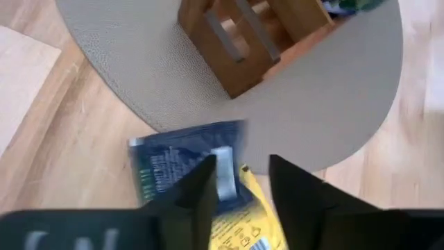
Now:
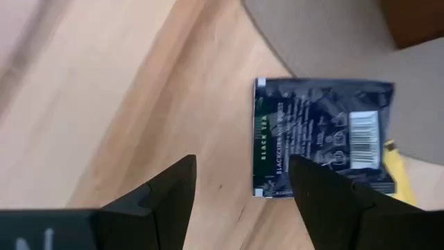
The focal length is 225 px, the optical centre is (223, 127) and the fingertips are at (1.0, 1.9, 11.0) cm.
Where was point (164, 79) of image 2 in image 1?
[36, 149]
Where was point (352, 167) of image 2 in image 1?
[218, 193]
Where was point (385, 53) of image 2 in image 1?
[224, 103]
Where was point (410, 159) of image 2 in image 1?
[259, 176]
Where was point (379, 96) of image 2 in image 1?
[228, 134]
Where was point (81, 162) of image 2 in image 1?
out of view
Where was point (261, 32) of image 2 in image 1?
[121, 99]
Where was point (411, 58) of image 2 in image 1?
[243, 102]
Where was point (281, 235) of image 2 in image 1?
out of view
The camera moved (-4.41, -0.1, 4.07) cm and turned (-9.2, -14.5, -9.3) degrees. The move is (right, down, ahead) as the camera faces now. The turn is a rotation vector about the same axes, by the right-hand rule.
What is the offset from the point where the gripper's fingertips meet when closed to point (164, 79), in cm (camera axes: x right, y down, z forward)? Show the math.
In image 1: (36, 149)
Lens distortion: small
With the camera's turn undone = (36, 149) rotated by (9.2, 14.5, 9.3) degrees = (118, 90)
Disparity in x = 118 - 164 = -46 px
Pixels from centre = 118 - 223 = -105 px
Depth = (focal length * move right - pixels from centre * move ahead) / disparity = (225 * (-4.41) - (-105) * 4.07) / (-46) = (-992.25 - (-427.35)) / (-46) = -564.9 / (-46) = 12.3 cm
Right of the camera = (x - centre x) * depth / focal length = (164 - 223) * 12.3 / 225 = -3.2 cm
Down from the camera = (y - centre y) * depth / focal length = (79 - 127) * 12.3 / 225 = -2.6 cm
From the fingertips = (right, down, depth) - fingertips = (-3.2, -2.6, 12.3) - (1.0, 1.9, 11.0) = (-4.2, -4.5, 1.3) cm
If I closed now, would that point be between the fingertips? no
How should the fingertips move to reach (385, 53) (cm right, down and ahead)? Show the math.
In image 1: (224, 103)
Lens distortion: small
With the camera's turn undone = (224, 103) rotated by (9.2, 14.5, 9.3) degrees = (290, 69)
Disparity in x = 290 - 385 = -95 px
Pixels from centre = 290 - 223 = 67 px
Depth = (focal length * move right - pixels from centre * move ahead) / disparity = (225 * (-4.41) - 67 * 4.07) / (-95) = (-992.25 - 272.69) / (-95) = -1264.94 / (-95) = 13.3 cm
Right of the camera = (x - centre x) * depth / focal length = (385 - 223) * 13.3 / 225 = 9.6 cm
Down from the camera = (y - centre y) * depth / focal length = (53 - 127) * 13.3 / 225 = -4.4 cm
From the fingertips = (right, down, depth) - fingertips = (9.6, -4.4, 13.3) - (1.0, 1.9, 11.0) = (8.6, -6.3, 2.3) cm
If I closed now, would that point be between the fingertips? no
